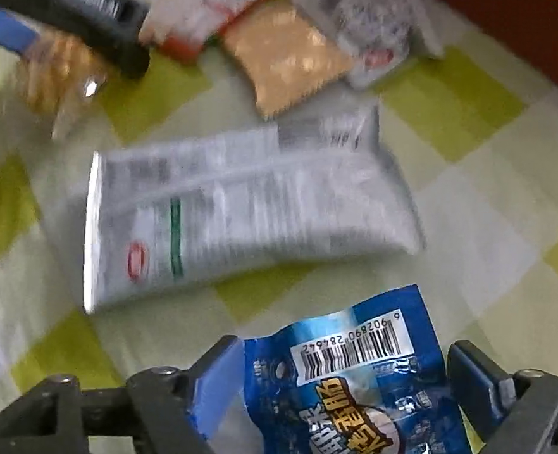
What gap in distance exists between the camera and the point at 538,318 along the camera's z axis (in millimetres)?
163

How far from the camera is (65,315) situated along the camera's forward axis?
0.668 ft

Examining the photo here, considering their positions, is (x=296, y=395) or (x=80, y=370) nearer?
(x=296, y=395)

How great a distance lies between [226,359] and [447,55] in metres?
0.190

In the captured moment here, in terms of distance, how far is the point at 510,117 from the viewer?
0.661ft

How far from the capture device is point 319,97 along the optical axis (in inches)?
8.70

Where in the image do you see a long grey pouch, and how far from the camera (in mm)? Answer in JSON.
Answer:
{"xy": [245, 216], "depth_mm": 183}

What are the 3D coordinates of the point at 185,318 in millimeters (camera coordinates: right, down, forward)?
(-40, 37, 192)

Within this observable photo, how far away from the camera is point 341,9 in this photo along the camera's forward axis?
0.753 feet

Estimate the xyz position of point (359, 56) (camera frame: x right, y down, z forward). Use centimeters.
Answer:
(3.8, -8.5, 22.2)

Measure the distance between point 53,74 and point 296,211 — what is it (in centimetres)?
15.5

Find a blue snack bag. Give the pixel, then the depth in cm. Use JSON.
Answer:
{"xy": [365, 406], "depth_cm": 12.1}

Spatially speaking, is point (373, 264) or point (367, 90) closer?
point (373, 264)

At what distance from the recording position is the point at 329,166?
7.21 inches

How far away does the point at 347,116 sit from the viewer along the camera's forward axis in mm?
196

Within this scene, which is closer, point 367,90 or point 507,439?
point 507,439

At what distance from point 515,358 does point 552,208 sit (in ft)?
0.227

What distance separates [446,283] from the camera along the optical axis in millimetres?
176

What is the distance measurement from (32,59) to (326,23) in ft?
0.550
